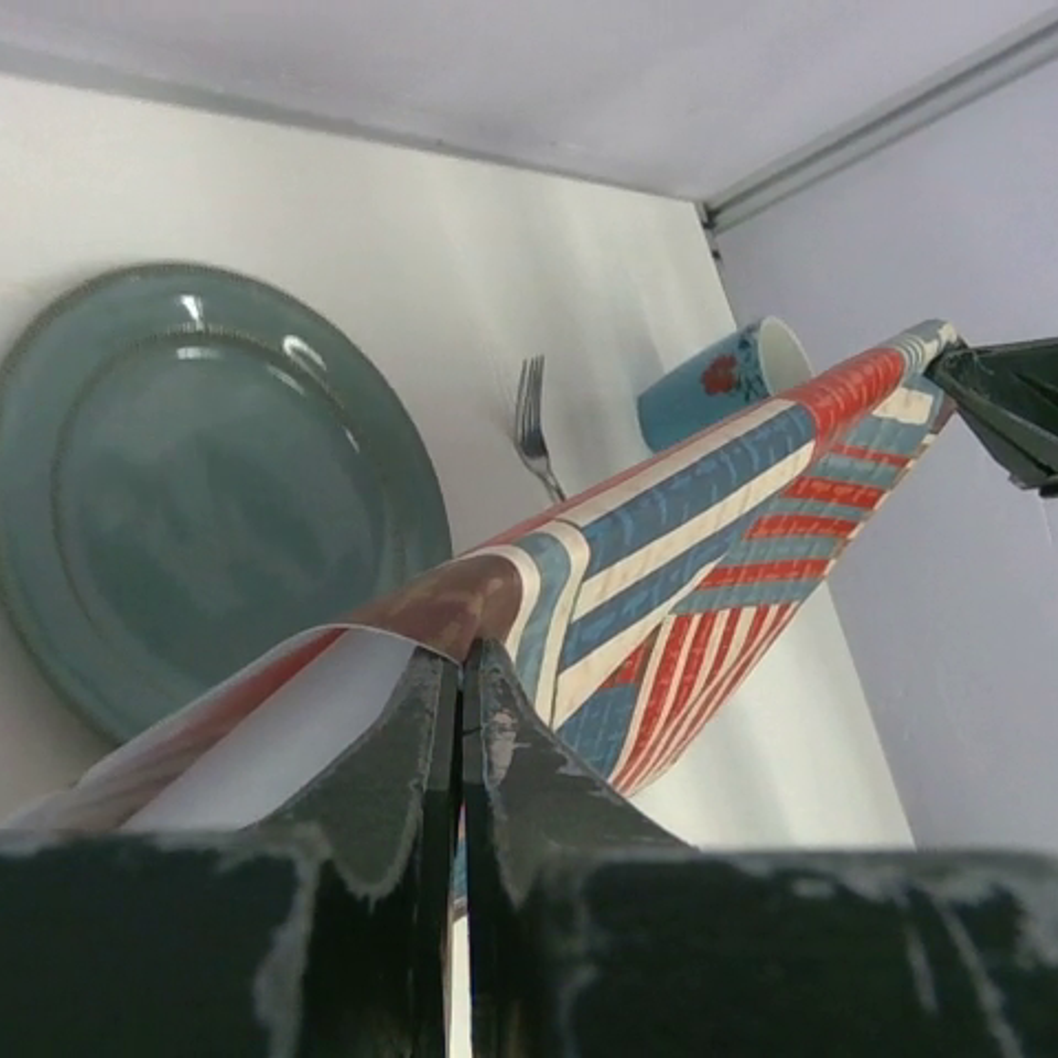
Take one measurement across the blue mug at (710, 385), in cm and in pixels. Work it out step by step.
Physical size ≈ 11.5 cm
Edge pixels: (641, 423), (794, 341)
Size in pixels = √((794 - 641)² + (423 - 341)²) = 174 px
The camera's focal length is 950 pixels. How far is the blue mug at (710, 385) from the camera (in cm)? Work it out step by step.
Depth = focal length × physical size / size in pixels = 950 × 11.5 / 174 = 62.8 cm
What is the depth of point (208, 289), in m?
0.407
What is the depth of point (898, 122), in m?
0.798
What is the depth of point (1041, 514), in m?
0.797
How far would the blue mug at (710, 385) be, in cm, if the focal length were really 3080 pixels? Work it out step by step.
Depth = focal length × physical size / size in pixels = 3080 × 11.5 / 174 = 203.6 cm
